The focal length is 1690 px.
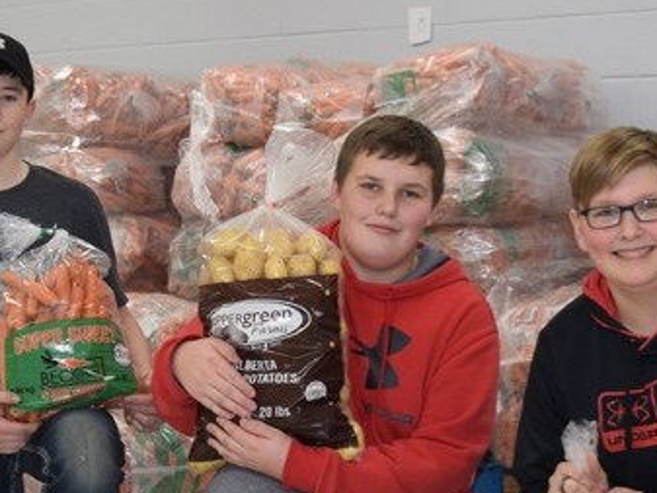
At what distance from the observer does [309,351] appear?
276cm

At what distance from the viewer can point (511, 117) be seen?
500cm

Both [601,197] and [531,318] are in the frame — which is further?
[531,318]

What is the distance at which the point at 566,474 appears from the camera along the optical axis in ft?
8.31

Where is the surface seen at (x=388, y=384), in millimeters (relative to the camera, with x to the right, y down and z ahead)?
(104, 237, 2882)

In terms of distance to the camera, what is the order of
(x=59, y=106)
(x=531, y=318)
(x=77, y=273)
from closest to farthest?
(x=77, y=273) < (x=531, y=318) < (x=59, y=106)

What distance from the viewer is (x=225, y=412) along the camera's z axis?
2798 millimetres

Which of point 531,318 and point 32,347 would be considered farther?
point 531,318

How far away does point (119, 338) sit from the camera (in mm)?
3026

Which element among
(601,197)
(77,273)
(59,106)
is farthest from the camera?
(59,106)

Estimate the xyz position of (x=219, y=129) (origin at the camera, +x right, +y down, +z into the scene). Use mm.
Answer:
(-338, -362, 5241)

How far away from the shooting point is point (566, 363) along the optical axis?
8.82 feet

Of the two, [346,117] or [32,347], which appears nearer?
[32,347]

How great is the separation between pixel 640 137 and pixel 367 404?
0.70 metres

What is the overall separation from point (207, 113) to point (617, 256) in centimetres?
286

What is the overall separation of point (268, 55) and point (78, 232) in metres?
3.44

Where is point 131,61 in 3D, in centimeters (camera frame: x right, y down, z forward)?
(-83, -78, 715)

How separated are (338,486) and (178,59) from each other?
4380 mm

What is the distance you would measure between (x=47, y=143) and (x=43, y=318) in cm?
280

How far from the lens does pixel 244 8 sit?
6.68 metres

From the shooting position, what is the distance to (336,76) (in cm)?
522

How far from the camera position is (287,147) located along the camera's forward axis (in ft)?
11.8

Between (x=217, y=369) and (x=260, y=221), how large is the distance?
305 mm
